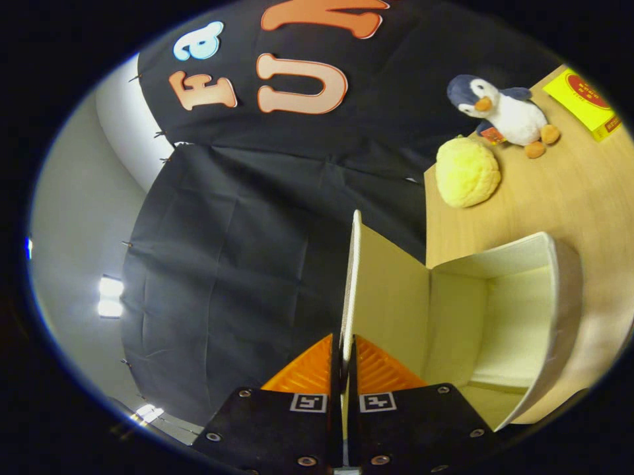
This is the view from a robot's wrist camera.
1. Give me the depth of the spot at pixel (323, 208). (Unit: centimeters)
95.8 cm.
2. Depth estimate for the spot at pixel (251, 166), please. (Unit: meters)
0.960 m.
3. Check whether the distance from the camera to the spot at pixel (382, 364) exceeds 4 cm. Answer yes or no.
Yes.
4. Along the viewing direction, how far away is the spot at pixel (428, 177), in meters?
0.638 m.
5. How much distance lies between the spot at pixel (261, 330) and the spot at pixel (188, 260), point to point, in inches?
18.7 in.
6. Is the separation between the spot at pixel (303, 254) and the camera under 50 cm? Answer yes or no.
No.
